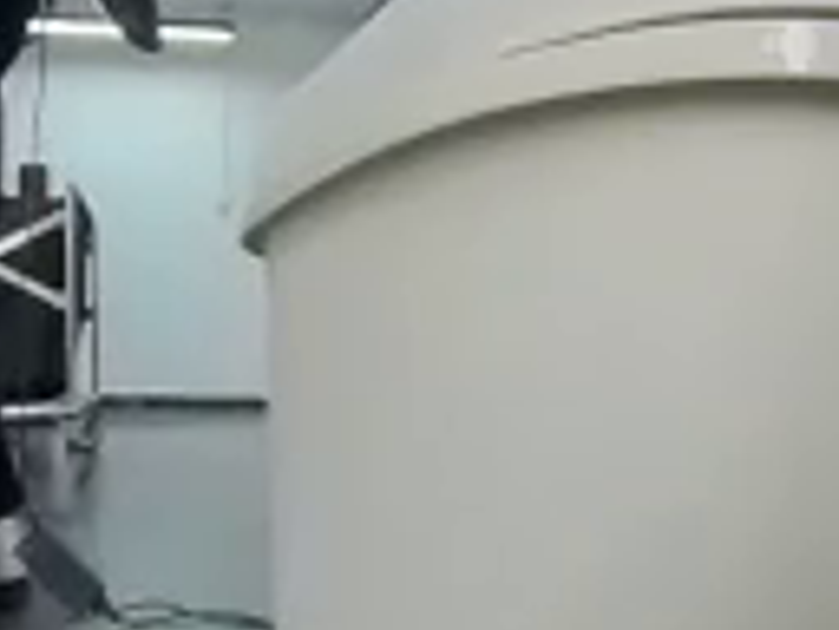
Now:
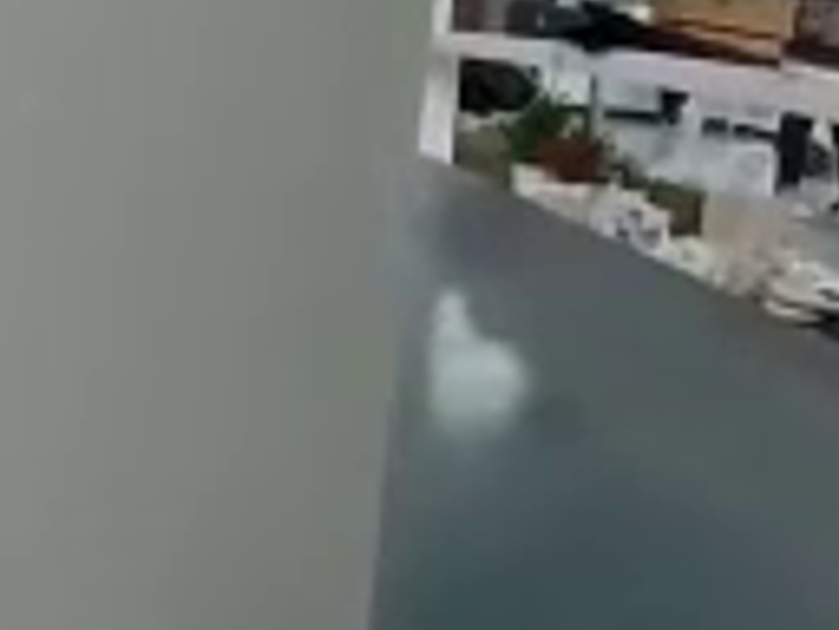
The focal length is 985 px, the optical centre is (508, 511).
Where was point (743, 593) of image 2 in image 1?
out of view
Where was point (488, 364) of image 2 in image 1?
out of view
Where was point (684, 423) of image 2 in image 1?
out of view
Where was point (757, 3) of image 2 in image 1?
out of view
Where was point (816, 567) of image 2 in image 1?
out of view
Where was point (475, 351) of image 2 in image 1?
out of view
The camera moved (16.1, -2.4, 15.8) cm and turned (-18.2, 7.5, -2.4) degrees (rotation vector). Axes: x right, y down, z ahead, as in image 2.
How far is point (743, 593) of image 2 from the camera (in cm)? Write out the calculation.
Match in image 1: out of view, so can't triangulate
Estimated depth: about 64.1 cm
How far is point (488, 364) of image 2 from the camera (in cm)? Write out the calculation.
Match in image 1: out of view, so can't triangulate
Estimated depth: about 101.6 cm
